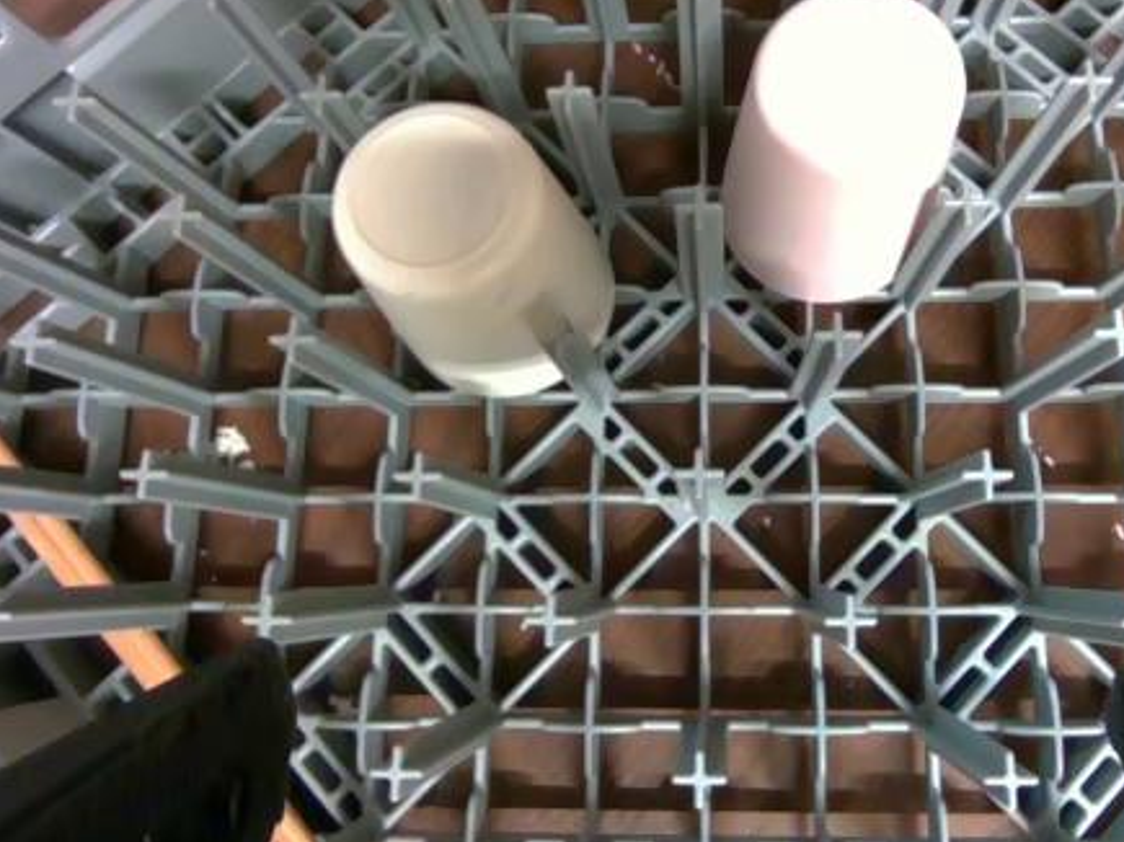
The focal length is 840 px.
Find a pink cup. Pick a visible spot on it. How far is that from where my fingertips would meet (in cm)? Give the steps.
Where the fingertips would meet: at (688, 709), depth ≈ 9.5 cm
Pink cup: at (841, 133), depth ≈ 22.5 cm
Ahead = object depth - fingertip depth = 22.5 - 9.5 = 13.0 cm
Right of the fingertips ≈ 4.1 cm
Down from the fingertips ≈ -10.7 cm
Straight-line distance = √(ahead² + right² + down²) = √(13.0² + 4.1² + (-10.7)²) = 17.3 cm
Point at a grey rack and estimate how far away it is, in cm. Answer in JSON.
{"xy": [698, 494], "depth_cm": 28.7}
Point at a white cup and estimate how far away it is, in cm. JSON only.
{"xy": [471, 249], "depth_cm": 21.7}
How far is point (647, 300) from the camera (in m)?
0.31
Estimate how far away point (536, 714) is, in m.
0.28
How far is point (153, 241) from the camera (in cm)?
32.7
